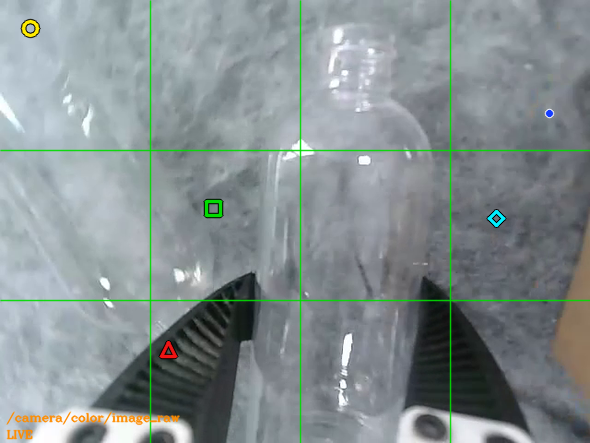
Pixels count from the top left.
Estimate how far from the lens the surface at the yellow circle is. 16.6 cm
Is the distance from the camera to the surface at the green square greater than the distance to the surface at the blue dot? yes
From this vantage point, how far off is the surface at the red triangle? 9.5 cm
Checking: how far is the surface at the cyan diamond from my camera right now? 11.6 cm
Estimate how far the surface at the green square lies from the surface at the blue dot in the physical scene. 10.4 cm
